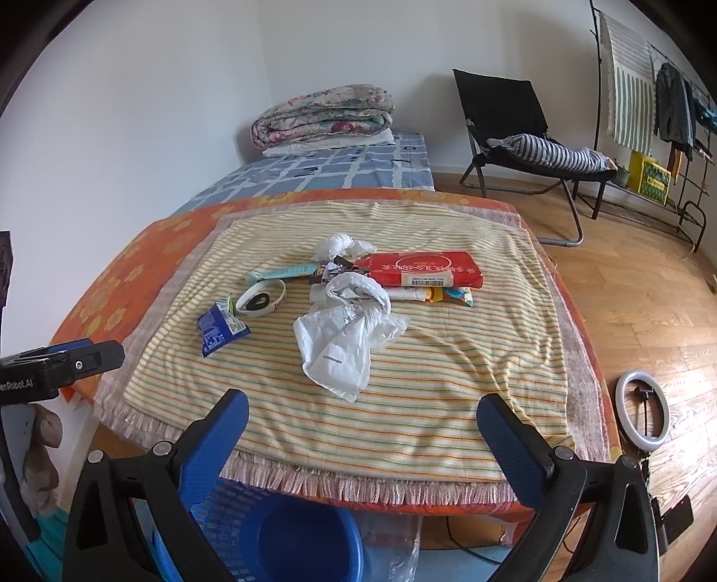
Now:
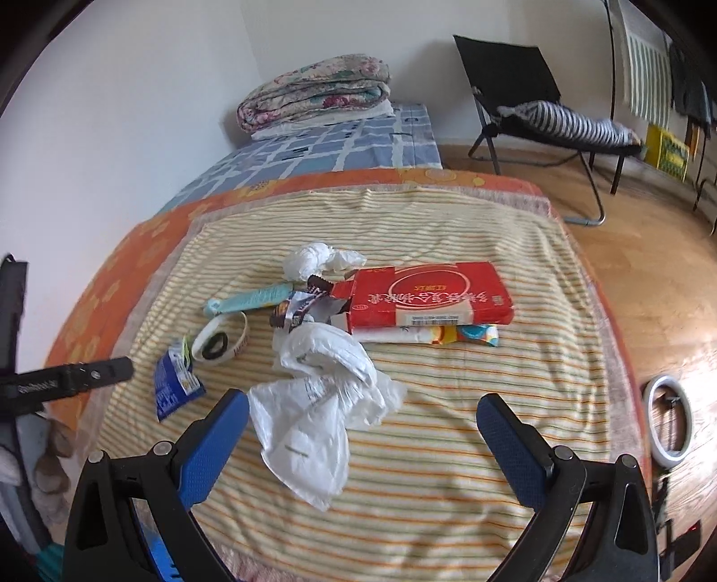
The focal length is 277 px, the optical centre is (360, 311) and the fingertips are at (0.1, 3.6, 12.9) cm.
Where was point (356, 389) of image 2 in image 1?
[378, 313]
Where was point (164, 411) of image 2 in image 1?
[210, 348]
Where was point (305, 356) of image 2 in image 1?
[343, 290]
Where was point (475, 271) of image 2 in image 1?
[456, 256]
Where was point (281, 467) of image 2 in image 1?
[319, 373]
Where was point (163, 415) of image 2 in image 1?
[209, 351]
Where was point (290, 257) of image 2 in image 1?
[320, 243]
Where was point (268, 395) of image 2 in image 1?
[313, 320]
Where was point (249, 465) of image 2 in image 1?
[287, 383]
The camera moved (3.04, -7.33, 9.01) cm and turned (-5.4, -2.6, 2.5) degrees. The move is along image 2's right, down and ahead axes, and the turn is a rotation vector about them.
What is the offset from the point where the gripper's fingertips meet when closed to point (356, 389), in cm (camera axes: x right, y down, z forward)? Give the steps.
Match in image 1: (378, 313)
Lens distortion: small
Without the rotation = (378, 313) rotated by (5.4, 2.6, -2.5) degrees = (390, 286)
Shift in y = 286 - 389 = -103 px
Pixels from centre = 286 - 311 = -25 px
Depth = (focal length * move down - pixels from centre * move ahead) / shift = (277 * (-7.33) - (-25) * 9.01) / (-103) = (-2030.41 - (-225.25)) / (-103) = -1805.16 / (-103) = 17.5 cm
Right of the camera: about -0.3 cm
Down from the camera: about 5.1 cm
From the fingertips = (right, down, depth) - fingertips = (-0.3, 5.1, 17.5) - (0.1, 3.6, 12.9) = (-0.4, 1.5, 4.6) cm
Would the fingertips close on that exact spot? no
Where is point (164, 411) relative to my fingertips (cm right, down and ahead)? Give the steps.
Match in image 1: (210, 348)
Lens distortion: too large to triangulate
Depth: about 20.4 cm
Right of the camera: about -18.9 cm
Down from the camera: about 9.6 cm
From the fingertips = (right, down, depth) - fingertips = (-18.9, 9.6, 20.4) - (0.1, 3.6, 12.9) = (-19.0, 6.0, 7.5) cm
Would the fingertips close on that exact spot? no
